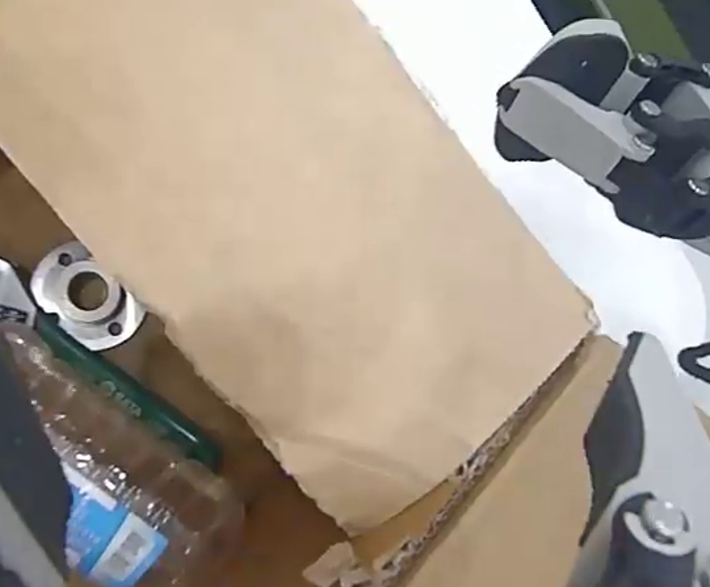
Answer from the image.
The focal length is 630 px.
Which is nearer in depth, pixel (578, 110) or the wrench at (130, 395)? The closer one is pixel (578, 110).
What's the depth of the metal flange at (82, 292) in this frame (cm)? About 31.3 centimetres.
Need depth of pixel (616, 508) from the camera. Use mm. That's 87 millimetres.
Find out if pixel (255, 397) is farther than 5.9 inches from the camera Yes.
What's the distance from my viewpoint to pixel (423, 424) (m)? Estimated at 0.209 metres.
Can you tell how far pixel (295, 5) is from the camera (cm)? Close to 21.1 centimetres.
